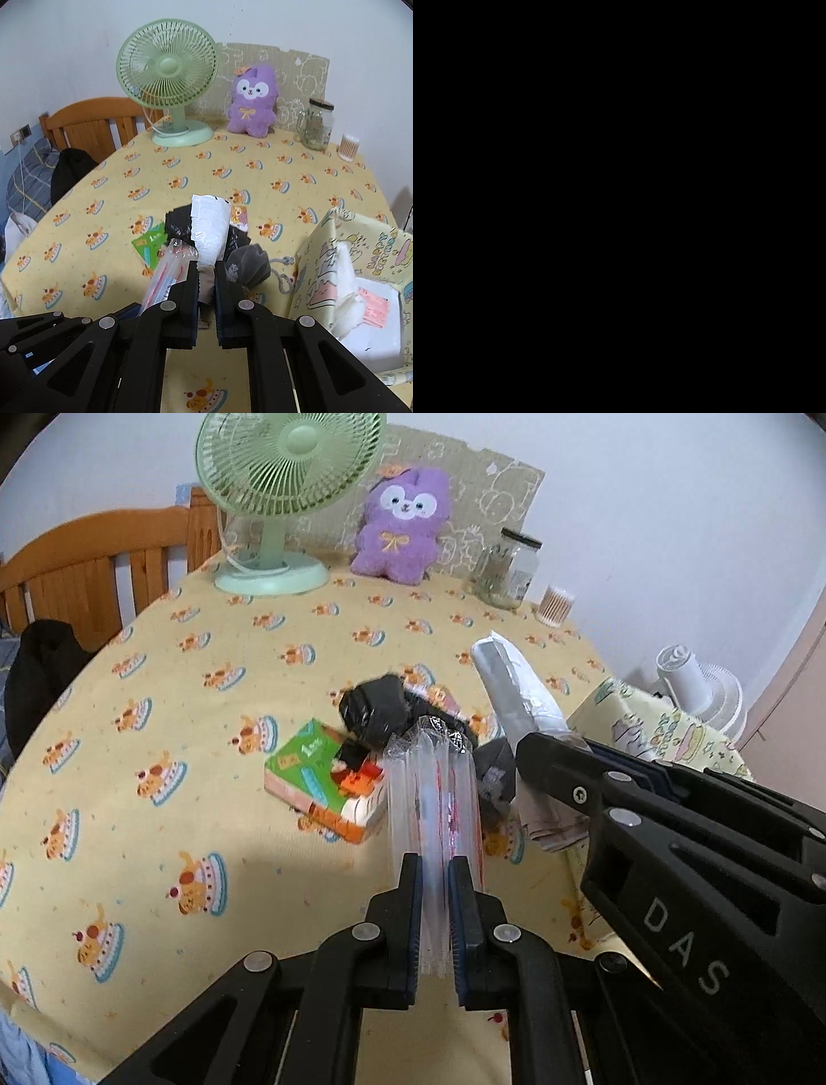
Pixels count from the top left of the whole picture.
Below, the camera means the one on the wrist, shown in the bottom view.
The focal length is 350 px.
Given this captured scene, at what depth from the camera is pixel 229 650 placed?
0.30 metres

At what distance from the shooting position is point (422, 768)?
0.14 metres

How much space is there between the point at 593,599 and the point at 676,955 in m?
0.80

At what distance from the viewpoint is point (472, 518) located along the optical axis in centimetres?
54.2

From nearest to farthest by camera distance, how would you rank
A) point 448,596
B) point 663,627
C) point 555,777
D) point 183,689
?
point 555,777
point 183,689
point 448,596
point 663,627

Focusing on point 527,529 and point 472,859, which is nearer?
point 472,859

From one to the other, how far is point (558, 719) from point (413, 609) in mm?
384

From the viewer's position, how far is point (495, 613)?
532 mm

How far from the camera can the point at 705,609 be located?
62.5 cm

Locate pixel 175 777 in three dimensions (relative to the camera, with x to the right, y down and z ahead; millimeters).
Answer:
(-157, 16, 190)

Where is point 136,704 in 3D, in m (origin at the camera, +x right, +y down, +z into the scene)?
(-0.232, -0.043, 0.223)

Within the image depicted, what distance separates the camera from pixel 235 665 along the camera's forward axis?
0.935 ft

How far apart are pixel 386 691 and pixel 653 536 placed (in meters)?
0.76

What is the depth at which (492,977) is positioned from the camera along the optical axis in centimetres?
6.3

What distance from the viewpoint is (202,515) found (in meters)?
0.45

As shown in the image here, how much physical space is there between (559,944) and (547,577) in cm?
68.3

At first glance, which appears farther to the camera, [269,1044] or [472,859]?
[472,859]
